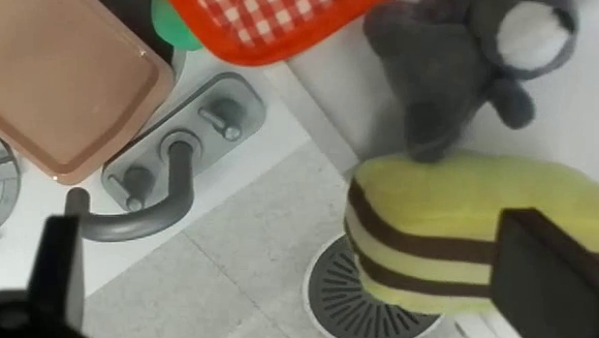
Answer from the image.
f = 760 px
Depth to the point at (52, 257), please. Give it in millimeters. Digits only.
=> 129
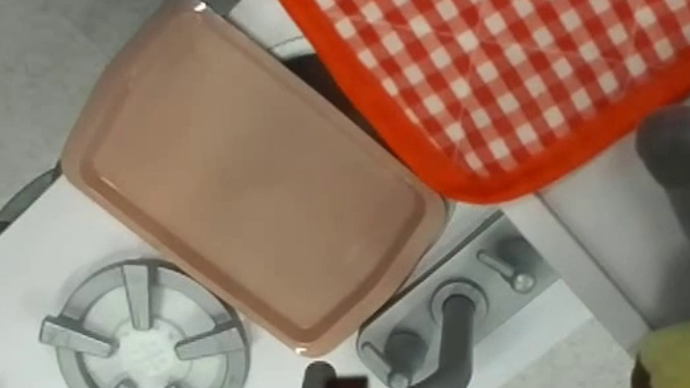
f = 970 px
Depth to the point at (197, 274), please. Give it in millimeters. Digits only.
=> 652
